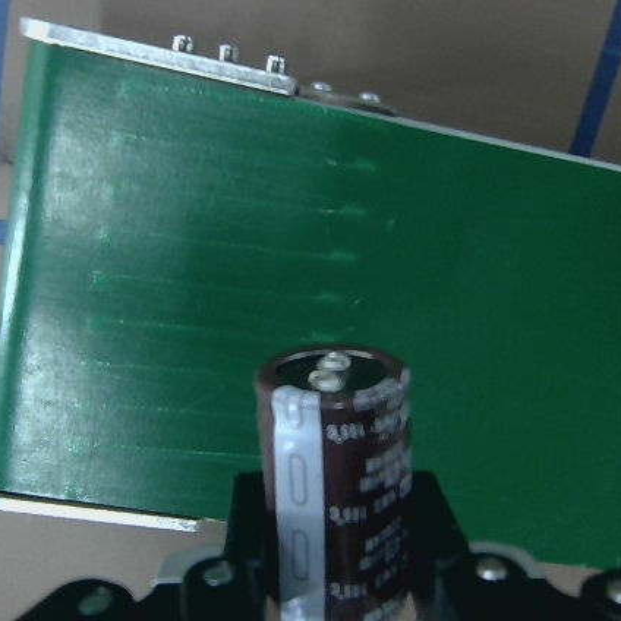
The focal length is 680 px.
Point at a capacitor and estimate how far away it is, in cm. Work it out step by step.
Position in the image: (337, 460)
Edge pixels: (264, 486), (412, 481)
Size in the image = √((412 − 264)² + (486 − 481)²) = 148 px
Actual size ≈ 3.0 cm
Depth = focal length × actual size ÷ size in the image = 680 × 3.0 ÷ 148 = 13.8 cm
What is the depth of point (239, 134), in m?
0.210
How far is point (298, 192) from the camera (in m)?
0.217
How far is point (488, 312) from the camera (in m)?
0.235
